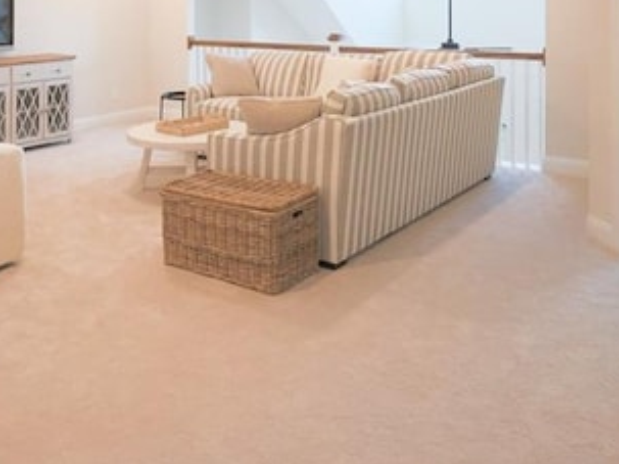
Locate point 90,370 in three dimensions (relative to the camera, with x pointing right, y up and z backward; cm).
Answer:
(-80, -51, -303)

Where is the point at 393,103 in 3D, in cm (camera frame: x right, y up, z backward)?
(46, 72, -469)

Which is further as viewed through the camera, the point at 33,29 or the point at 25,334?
the point at 33,29

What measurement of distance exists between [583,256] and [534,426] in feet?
6.54

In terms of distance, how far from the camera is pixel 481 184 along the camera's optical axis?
6270mm

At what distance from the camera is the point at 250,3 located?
10038 millimetres

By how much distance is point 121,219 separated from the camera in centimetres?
510

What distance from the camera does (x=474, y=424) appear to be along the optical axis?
2.80 metres

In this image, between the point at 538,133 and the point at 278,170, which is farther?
the point at 538,133

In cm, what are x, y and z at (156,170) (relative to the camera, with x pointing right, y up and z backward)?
(-120, 48, -645)

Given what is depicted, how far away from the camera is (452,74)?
557 centimetres

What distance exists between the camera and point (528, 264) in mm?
4447

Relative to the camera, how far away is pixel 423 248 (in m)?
4.69

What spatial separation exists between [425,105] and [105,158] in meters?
3.12

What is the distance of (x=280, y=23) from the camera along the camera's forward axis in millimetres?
10528

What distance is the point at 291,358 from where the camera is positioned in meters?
3.22

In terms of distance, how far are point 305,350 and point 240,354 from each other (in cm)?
26

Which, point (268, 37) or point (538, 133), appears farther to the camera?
point (268, 37)

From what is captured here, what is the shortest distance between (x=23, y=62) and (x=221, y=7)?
3.70 meters

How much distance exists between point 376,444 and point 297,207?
1.57 metres

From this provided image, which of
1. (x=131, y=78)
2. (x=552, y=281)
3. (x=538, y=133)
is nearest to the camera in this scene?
(x=552, y=281)

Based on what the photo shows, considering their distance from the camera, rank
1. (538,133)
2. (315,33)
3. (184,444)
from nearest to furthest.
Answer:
(184,444) → (538,133) → (315,33)

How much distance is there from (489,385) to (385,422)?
489 mm
